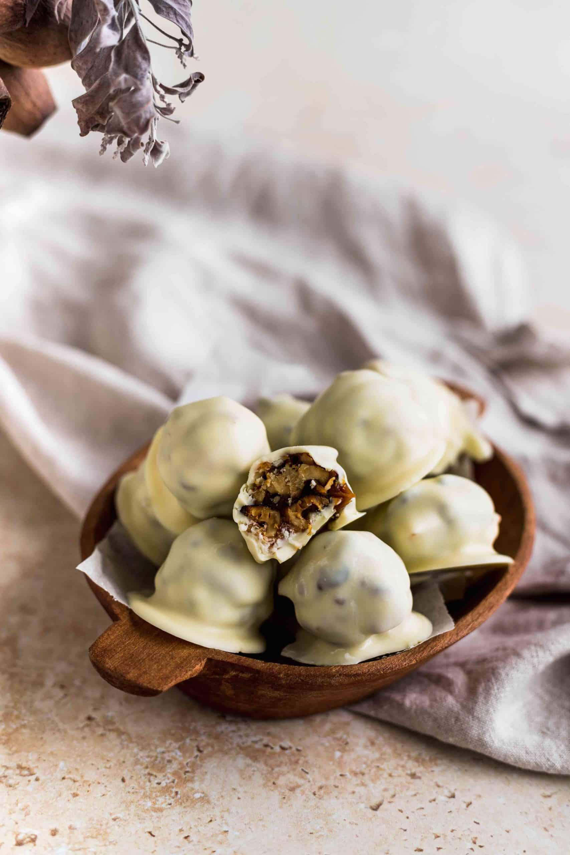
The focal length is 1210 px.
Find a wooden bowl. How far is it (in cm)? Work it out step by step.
Location: (279, 675)
Opposite edges: (98, 671), (526, 565)
Size in pixels = √((526 − 98)² + (671 − 565)²) = 441 px
Actual size ≈ 13.2 cm
Depth = focal length × actual size ÷ size in pixels = 1210 × 13.2 ÷ 441 = 36.2 cm
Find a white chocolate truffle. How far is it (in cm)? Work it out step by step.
Location: (373, 434)
Opposite edges: (322, 392), (425, 475)
Size in pixels = √((425 − 322)² + (475 − 392)²) = 132 px
Actual size ≈ 4.1 cm
Depth = focal length × actual size ÷ size in pixels = 1210 × 4.1 ÷ 132 = 37.6 cm
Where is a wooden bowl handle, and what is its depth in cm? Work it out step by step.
Location: (144, 657)
Opposite edges: (89, 649), (203, 666)
Size in pixels = √((203 − 89)² + (666 − 649)²) = 115 px
Actual size ≈ 3.3 cm
Depth = focal length × actual size ÷ size in pixels = 1210 × 3.3 ÷ 115 = 34.7 cm
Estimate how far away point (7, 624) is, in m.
0.427
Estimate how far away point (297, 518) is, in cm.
35.6
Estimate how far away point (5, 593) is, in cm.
44.2
